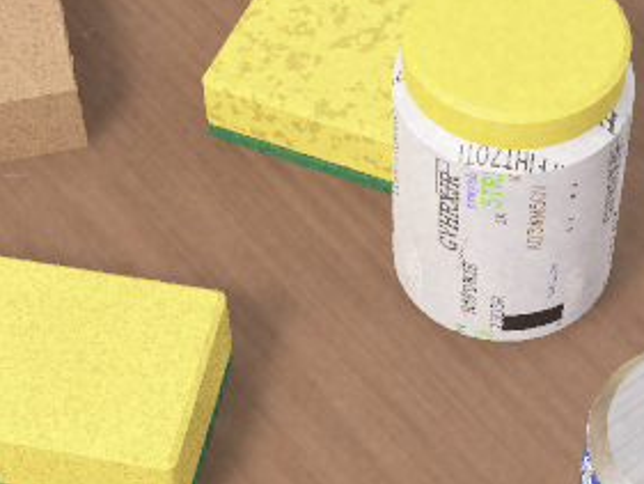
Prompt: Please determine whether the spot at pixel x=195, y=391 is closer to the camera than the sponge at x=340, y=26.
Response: yes

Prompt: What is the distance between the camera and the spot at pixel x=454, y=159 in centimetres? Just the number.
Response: 52.0

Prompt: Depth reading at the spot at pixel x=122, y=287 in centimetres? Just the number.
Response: 56.3

